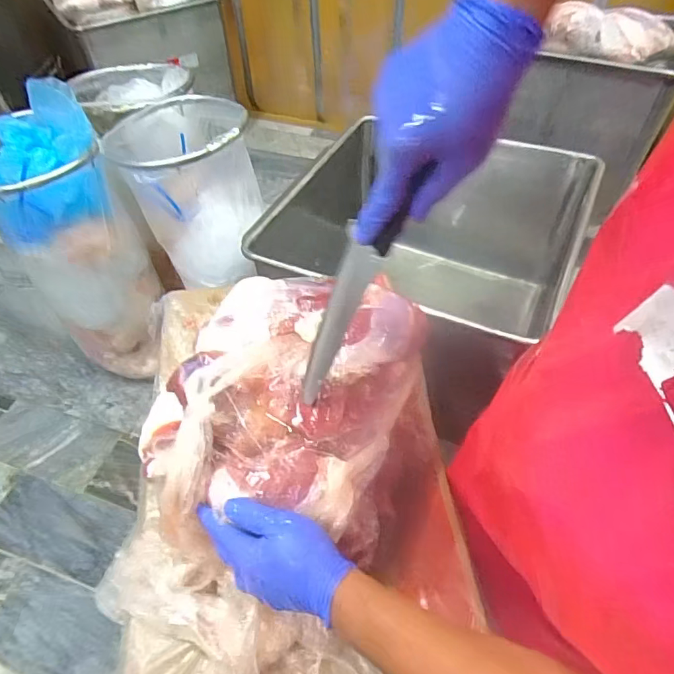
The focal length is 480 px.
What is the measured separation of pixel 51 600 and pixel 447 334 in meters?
1.119

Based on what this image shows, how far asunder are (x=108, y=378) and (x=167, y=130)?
2.580 ft

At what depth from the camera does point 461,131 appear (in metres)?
0.318

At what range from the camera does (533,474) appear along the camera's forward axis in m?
0.274

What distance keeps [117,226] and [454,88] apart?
3.546 feet

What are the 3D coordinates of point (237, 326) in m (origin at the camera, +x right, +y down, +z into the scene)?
(-0.117, -0.012, 0.559)

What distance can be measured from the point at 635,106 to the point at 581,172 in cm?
50.9

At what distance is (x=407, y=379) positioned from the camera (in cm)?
55.5

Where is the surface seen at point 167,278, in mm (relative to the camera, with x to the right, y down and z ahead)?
(-559, -193, 1568)

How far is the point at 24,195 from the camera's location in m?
0.954

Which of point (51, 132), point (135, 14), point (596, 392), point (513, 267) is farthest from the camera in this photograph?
point (135, 14)

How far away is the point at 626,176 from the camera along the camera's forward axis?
1601 millimetres

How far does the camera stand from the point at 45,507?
4.128 ft

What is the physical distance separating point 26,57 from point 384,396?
82.56 inches

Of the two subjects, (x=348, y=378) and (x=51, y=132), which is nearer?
(x=348, y=378)

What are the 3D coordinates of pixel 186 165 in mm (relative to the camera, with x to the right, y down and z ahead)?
(-313, -356, 987)

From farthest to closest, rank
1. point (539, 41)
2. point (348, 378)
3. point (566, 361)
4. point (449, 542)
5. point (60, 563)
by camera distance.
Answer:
point (60, 563), point (449, 542), point (348, 378), point (539, 41), point (566, 361)

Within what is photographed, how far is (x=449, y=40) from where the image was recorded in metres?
0.301

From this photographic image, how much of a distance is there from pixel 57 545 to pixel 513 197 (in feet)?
4.857

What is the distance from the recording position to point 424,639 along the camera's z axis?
33.0cm

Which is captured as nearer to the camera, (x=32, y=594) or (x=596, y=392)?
(x=596, y=392)

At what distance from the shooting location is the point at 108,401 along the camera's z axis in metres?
1.476

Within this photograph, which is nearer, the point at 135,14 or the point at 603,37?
the point at 603,37
